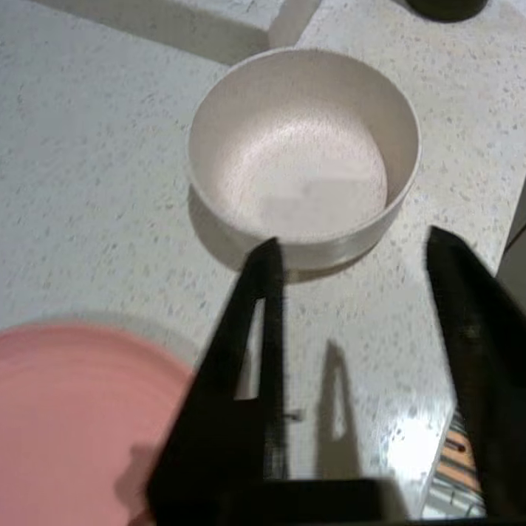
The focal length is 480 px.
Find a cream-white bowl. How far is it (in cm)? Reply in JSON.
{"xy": [304, 153], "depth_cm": 26.7}
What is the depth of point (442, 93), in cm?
28.4
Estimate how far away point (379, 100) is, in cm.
23.8
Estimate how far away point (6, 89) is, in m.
0.29
